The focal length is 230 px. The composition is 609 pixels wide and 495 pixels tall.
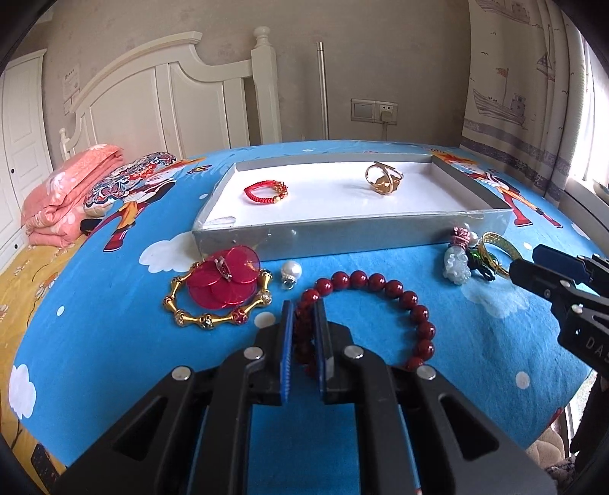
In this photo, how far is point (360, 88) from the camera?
68.0 centimetres

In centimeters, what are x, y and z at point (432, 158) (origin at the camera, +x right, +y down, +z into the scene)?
(19.4, -13.8, 29.5)

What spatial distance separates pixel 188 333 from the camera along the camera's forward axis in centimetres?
12.4

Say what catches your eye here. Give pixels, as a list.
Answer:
- gold link bracelet [213, 317]

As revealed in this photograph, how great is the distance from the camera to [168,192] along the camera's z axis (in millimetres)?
312

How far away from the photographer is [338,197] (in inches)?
9.76

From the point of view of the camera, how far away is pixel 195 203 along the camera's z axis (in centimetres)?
26.9

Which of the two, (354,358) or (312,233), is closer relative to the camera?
(354,358)

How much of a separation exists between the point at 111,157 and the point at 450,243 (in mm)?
1301

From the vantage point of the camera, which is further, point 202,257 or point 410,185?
point 410,185

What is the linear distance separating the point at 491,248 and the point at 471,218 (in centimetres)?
4.3

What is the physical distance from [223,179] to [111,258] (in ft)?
0.51

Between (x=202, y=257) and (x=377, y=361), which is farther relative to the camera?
(x=202, y=257)

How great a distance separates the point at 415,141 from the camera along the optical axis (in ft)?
2.50

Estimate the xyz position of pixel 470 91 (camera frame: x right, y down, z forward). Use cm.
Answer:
(50.2, -48.1, 44.7)

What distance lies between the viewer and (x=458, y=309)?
0.407 ft

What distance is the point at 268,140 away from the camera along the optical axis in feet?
2.56

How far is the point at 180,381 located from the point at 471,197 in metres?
0.31
